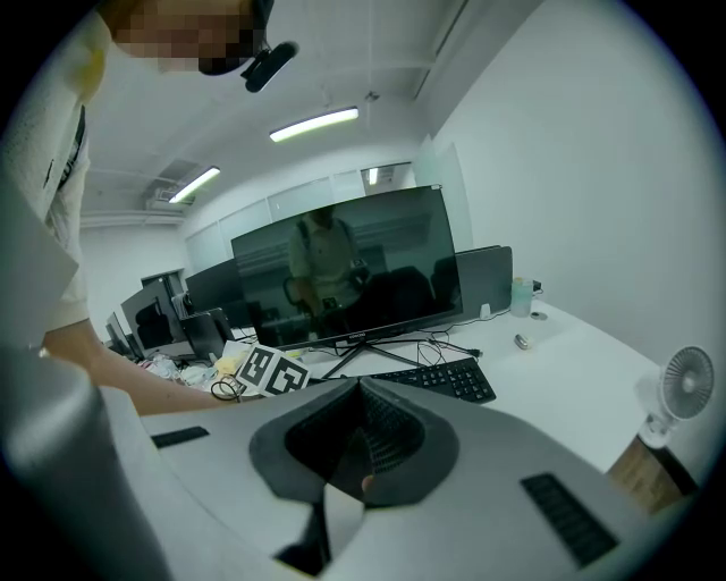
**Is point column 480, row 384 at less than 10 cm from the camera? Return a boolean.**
false

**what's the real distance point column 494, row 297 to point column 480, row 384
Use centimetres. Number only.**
38.1

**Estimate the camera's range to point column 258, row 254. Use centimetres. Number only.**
42.5

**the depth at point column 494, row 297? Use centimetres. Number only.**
54.0

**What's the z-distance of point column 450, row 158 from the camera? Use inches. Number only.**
65.1

